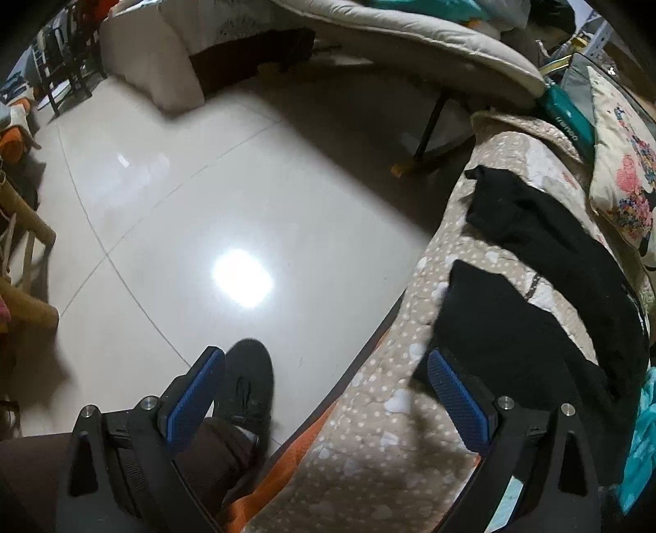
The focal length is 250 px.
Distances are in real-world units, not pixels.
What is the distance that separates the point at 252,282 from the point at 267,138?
1.444 ft

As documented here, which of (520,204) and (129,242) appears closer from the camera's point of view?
(520,204)

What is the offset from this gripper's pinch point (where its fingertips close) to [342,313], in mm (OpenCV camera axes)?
(32, 45, 371)

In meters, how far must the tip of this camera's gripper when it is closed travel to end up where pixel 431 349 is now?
0.078

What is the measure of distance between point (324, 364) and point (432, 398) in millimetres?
340

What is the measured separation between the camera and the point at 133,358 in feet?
1.274

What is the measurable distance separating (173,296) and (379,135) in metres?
0.751

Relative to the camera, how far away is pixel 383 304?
20.51 inches

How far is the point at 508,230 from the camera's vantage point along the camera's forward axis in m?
0.179

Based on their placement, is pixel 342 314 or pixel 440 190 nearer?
pixel 342 314

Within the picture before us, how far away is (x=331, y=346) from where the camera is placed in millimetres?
475

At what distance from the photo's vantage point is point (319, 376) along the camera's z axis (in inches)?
17.71

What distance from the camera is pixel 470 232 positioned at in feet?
0.695

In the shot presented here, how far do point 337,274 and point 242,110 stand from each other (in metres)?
0.643

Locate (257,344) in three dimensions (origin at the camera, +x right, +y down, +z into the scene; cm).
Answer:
(-12.4, 12.7, 42.8)

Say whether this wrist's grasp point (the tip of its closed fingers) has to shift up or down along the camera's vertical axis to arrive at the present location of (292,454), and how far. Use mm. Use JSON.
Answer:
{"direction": "down", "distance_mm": 113}

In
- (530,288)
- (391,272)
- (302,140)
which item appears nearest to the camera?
(530,288)

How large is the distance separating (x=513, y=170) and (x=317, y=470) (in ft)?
1.246

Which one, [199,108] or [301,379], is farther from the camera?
[199,108]

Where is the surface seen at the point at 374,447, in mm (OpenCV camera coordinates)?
(31, 113, 132)

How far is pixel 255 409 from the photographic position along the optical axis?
354mm

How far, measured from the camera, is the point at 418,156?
570 millimetres

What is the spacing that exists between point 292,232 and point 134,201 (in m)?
0.452

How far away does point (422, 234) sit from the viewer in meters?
0.599

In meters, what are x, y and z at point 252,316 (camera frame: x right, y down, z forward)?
(-0.145, 0.084, 0.473)

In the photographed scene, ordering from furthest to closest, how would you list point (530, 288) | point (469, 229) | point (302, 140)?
point (302, 140) → point (469, 229) → point (530, 288)

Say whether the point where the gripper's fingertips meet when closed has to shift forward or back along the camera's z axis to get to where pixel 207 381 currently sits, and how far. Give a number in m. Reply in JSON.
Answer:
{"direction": "back", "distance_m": 0.046}
